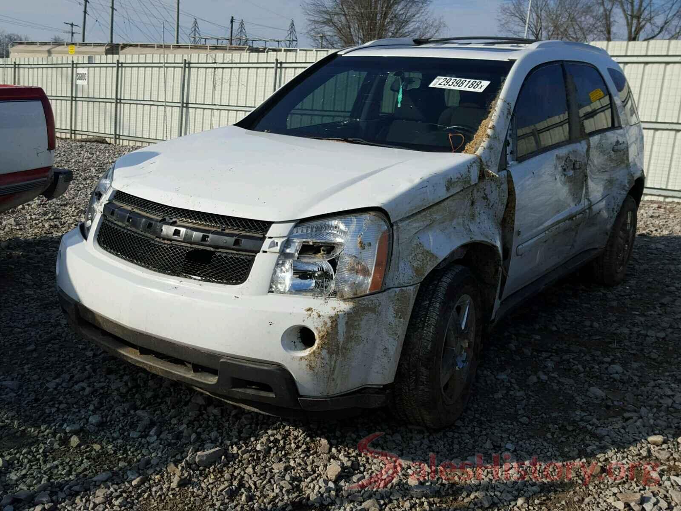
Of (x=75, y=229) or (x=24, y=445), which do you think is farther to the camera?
(x=75, y=229)

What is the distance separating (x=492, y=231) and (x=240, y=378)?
4.94 feet

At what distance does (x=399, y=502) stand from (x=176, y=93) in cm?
1613

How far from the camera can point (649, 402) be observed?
143 inches

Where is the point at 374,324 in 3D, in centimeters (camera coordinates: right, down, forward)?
(14, 27, 261)

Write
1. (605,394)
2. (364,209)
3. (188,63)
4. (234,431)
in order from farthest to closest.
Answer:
(188,63)
(605,394)
(234,431)
(364,209)

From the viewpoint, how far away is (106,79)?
19172 millimetres

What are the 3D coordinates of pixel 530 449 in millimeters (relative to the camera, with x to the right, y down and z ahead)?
(897, 917, 3088)

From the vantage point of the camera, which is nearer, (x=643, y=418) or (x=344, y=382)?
(x=344, y=382)

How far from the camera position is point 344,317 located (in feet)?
8.23

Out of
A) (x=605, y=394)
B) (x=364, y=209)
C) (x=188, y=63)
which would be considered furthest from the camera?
(x=188, y=63)

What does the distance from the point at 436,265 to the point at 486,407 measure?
1.04m

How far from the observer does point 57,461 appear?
2768mm

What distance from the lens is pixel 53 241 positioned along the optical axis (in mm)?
6191

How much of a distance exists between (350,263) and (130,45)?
143ft

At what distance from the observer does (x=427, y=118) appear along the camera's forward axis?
370cm

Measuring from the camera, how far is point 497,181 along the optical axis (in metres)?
3.36

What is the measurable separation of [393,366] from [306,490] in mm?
619

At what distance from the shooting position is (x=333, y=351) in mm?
2529

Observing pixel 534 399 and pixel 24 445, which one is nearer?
pixel 24 445

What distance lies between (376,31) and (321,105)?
1517 inches

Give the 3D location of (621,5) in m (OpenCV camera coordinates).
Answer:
(15.98, -14.23, 37.16)

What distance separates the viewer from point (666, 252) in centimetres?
699
